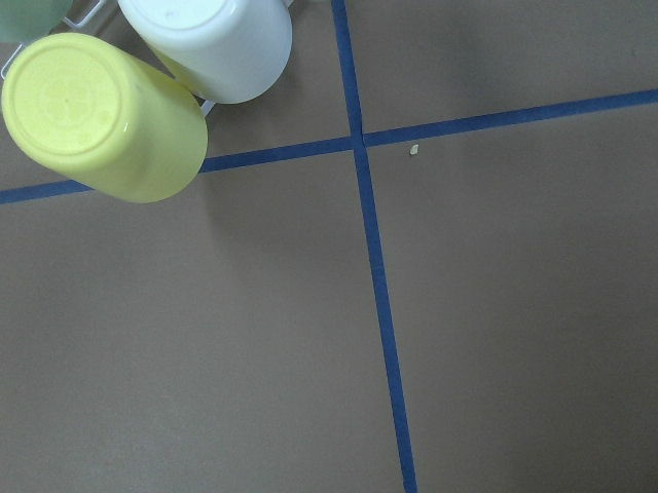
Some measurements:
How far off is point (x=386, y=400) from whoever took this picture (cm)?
35.8
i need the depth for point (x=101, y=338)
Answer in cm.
35.8
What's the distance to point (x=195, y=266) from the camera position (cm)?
35.5
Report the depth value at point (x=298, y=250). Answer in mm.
353
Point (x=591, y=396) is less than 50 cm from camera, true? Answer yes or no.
Yes
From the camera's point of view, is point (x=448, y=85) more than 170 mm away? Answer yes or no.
Yes
